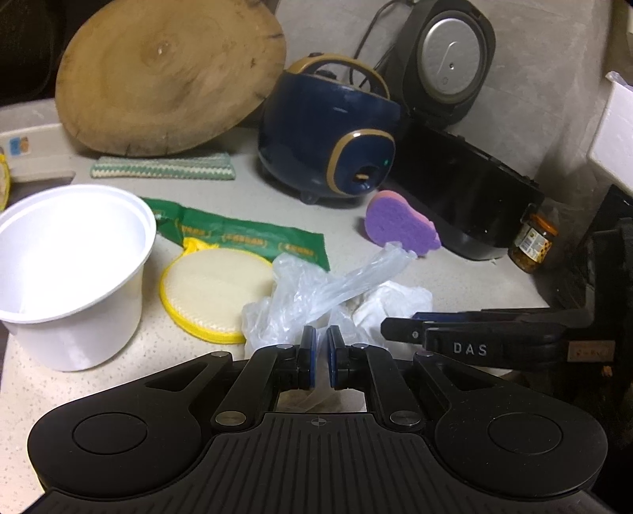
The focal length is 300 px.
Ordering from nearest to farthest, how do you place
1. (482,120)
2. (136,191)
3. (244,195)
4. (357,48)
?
(136,191)
(244,195)
(357,48)
(482,120)

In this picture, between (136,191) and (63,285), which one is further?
(136,191)

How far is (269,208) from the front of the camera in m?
0.41

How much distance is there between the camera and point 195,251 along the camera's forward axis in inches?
10.57

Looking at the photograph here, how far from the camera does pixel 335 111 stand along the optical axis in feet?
1.14

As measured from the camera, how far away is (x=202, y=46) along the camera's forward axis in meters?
0.35

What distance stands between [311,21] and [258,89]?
20.1 cm

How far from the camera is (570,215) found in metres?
0.49

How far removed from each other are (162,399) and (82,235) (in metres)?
0.22

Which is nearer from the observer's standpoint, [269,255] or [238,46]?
[269,255]

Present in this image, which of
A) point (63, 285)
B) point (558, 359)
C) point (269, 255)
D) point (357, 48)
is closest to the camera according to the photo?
point (558, 359)

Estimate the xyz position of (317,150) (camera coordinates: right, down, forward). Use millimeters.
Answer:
(1, -146, 375)

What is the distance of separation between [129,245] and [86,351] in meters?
0.09

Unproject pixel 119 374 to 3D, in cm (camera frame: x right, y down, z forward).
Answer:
(-13.8, 7.9, 16.1)

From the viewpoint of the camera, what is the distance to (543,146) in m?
0.51

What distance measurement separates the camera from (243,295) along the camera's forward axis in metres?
0.24

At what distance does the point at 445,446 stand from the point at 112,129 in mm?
527

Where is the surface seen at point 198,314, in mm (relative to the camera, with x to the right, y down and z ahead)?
(-89, 40, 209)

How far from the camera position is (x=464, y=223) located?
43.3 centimetres

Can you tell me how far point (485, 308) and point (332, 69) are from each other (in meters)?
0.49

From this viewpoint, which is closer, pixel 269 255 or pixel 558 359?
pixel 558 359

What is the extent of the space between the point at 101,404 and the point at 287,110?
1.307 ft

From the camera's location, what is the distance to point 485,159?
384 mm
